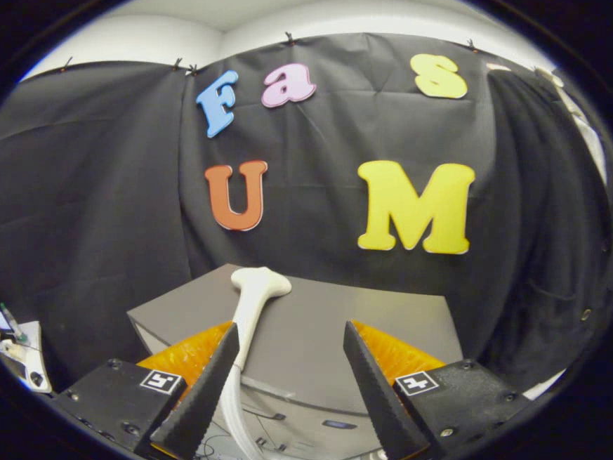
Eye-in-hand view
> what depth is the grey worktop at (334,324) at
Reply in plain English.
Around 31.8 cm.
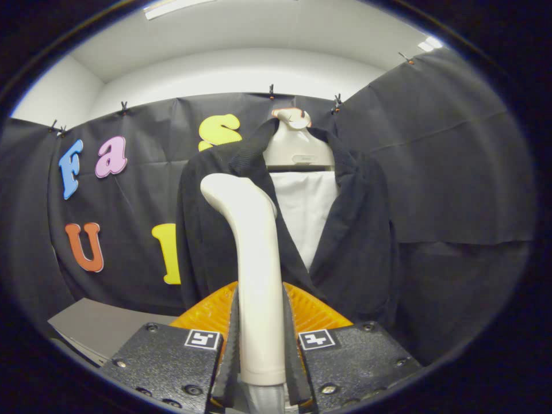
> what depth is the garment steamer at (252,253) at
Reply in plain English.
Around 11.7 cm.
